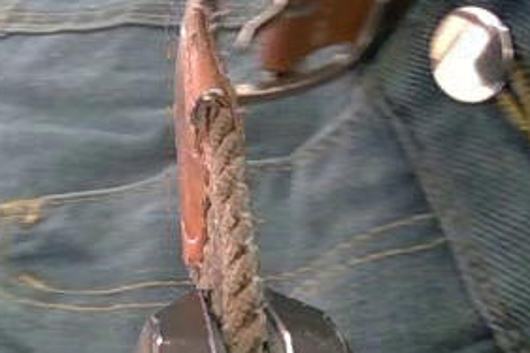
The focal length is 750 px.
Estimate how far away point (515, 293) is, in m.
0.12
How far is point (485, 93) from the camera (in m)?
0.13
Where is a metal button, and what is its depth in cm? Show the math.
Pixel: (468, 44)
Opposite edges: (471, 6), (471, 102)
Apparent span = 102 - 6 = 96 px
Actual span ≈ 1.6 cm
Depth = focal length × actual span / apparent span = 750 × 1.6 / 96 = 12.5 cm
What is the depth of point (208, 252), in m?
0.09
